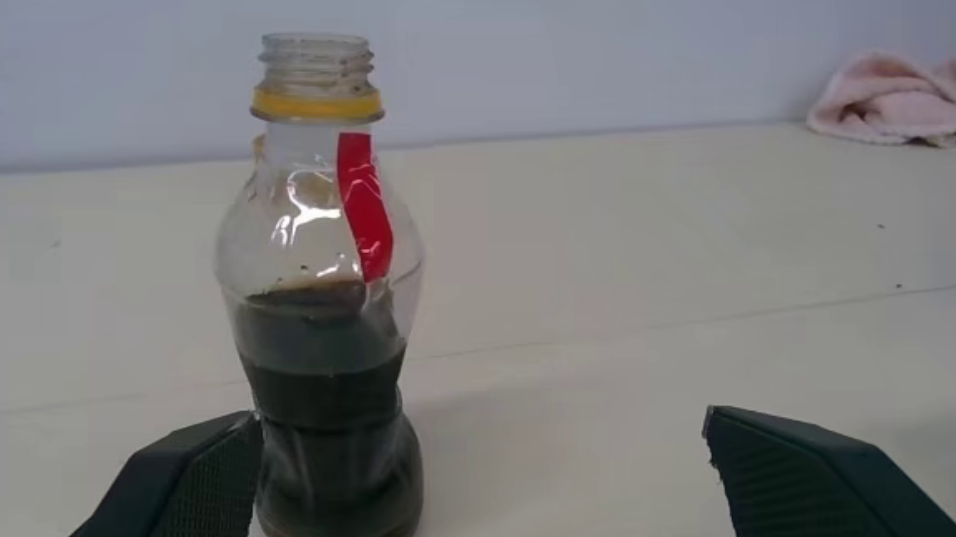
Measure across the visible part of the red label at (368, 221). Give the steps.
Actual span ~ 3.4 cm
Edges: (347, 134), (381, 276)
Apparent span = sqrt((381 - 347)**2 + (276 - 134)**2) = 146 px
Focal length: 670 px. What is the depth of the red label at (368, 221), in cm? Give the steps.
Distance from the camera = focal length * actual span / apparent span = 670 * 3.4 / 146 = 15.6 cm
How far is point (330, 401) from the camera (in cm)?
17.0
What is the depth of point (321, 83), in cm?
15.2
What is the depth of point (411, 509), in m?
0.21
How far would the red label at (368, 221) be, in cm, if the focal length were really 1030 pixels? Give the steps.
Distance from the camera = focal length * actual span / apparent span = 1030 * 3.4 / 146 = 24.0 cm
